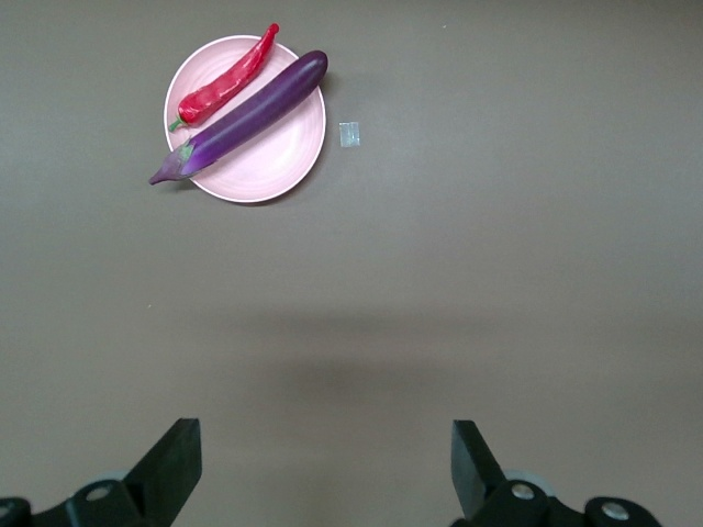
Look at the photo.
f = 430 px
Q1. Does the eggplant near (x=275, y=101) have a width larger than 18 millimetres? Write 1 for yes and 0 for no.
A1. 1

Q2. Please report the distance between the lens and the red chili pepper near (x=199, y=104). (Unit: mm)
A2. approximately 511 millimetres

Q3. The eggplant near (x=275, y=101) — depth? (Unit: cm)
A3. approximately 49.5 centimetres

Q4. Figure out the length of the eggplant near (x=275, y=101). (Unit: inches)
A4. approximately 9.5 inches

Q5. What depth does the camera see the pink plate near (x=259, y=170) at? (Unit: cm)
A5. approximately 54.5 centimetres

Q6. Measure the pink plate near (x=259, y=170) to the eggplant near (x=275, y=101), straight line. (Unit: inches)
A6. approximately 3.6 inches

